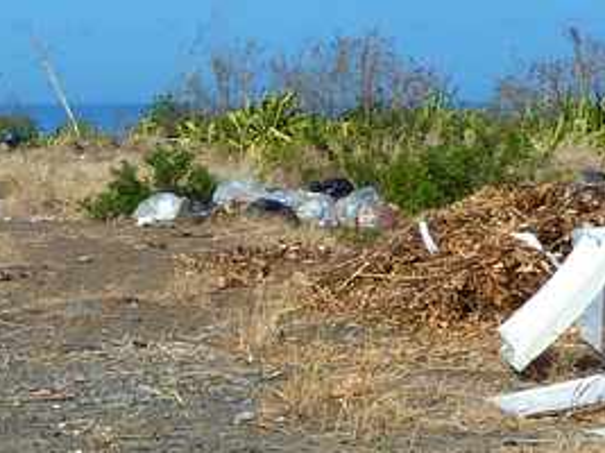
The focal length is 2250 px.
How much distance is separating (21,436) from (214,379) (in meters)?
1.45

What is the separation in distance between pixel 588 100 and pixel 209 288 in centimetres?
1277

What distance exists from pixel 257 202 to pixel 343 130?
6837mm

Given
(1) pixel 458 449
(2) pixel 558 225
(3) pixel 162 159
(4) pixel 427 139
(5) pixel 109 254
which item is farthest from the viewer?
(4) pixel 427 139

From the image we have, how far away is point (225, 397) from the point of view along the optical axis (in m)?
7.63

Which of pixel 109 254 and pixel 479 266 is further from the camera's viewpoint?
pixel 109 254

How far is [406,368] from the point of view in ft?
27.4

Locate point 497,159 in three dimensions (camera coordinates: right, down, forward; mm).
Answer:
(1339, -465, 15978)

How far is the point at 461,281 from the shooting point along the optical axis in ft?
31.3

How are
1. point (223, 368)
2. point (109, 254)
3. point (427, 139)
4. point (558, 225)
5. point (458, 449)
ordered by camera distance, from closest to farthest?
1. point (458, 449)
2. point (223, 368)
3. point (558, 225)
4. point (109, 254)
5. point (427, 139)

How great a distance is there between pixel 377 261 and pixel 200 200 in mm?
8196

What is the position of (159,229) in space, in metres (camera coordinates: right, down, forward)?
(-1.06, 0.03, 16.93)

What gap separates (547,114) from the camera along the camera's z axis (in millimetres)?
24490

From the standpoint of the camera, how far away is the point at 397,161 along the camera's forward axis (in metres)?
16.6

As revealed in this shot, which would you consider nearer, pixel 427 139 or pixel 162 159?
pixel 162 159

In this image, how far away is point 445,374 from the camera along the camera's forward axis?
8210mm

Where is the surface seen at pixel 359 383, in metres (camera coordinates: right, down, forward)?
(0.18, 0.50, 7.28)

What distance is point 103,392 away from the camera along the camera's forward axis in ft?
25.4

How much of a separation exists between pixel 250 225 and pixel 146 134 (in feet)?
49.0

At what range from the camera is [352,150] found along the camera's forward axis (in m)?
20.1

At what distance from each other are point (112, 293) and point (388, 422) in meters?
4.96

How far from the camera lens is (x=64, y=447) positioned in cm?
653

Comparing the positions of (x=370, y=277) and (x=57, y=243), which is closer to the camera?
(x=370, y=277)
